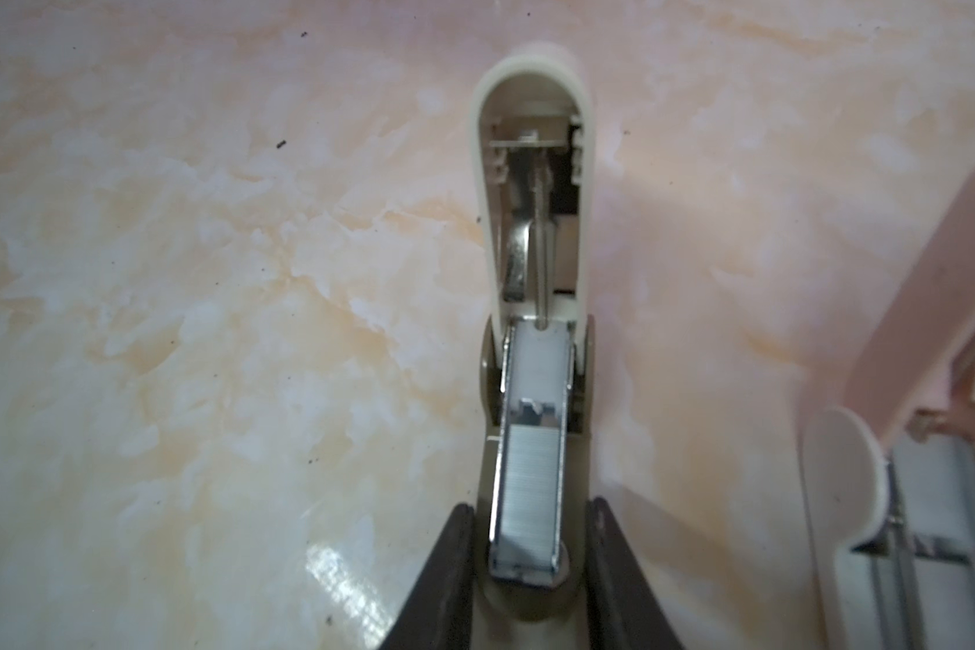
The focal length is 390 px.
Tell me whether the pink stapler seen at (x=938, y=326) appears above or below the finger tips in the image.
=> above
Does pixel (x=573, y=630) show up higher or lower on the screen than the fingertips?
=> lower
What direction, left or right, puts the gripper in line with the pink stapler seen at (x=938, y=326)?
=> right
